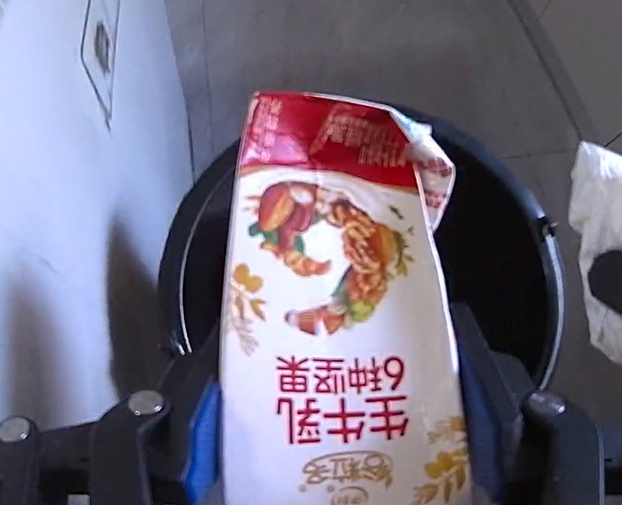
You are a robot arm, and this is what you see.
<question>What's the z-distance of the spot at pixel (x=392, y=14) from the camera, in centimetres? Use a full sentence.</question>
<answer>Looking through the camera, the spot at pixel (x=392, y=14) is about 117.0 cm away.</answer>
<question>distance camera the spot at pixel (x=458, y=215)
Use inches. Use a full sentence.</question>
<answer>The range from the camera to the spot at pixel (x=458, y=215) is 13.1 in.</answer>
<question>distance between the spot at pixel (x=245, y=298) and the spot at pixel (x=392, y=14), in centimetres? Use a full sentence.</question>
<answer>Measured in 3D, the distance from the spot at pixel (x=245, y=298) to the spot at pixel (x=392, y=14) is 129.4 cm.</answer>
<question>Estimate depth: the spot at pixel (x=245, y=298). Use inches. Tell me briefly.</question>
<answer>The depth of the spot at pixel (x=245, y=298) is 3.8 in.</answer>
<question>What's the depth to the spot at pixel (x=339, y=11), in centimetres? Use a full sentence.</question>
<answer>The camera sees the spot at pixel (x=339, y=11) at a depth of 115.2 cm.</answer>
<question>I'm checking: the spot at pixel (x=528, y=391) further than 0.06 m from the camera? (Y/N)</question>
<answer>Y</answer>
